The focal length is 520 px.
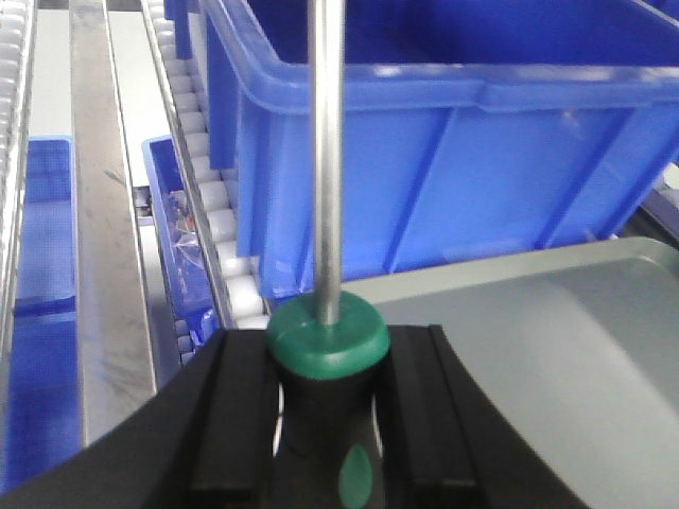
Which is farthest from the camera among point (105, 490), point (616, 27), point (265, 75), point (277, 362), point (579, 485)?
point (616, 27)

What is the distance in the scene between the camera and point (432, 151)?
31.7cm

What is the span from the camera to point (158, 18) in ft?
2.339

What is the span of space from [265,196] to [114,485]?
0.836 ft

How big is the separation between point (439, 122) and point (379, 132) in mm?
37

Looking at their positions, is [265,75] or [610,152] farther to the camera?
[610,152]

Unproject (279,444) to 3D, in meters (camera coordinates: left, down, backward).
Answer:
(0.009, 0.042, -0.104)

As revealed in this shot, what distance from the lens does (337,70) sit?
0.092 meters

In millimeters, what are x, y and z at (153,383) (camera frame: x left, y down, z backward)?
(98, 87, -298)

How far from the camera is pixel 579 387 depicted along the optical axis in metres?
0.351

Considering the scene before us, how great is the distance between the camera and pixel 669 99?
1.099ft

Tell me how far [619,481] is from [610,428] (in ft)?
0.111

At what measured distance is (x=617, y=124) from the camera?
0.357 meters

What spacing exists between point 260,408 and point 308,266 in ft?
0.871

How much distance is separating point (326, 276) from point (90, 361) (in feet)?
0.812

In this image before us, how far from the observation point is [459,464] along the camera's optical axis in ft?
0.251

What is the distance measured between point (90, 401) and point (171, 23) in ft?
1.810

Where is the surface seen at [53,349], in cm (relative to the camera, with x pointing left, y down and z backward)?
(40.8, 17.9, -79.1)

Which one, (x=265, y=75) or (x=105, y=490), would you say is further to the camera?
(x=265, y=75)

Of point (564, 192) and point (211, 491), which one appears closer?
point (211, 491)

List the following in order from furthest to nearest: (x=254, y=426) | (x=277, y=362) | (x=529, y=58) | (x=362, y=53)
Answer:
(x=362, y=53)
(x=529, y=58)
(x=277, y=362)
(x=254, y=426)

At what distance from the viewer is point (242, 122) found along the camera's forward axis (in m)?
0.292

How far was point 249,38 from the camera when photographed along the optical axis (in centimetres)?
26.5
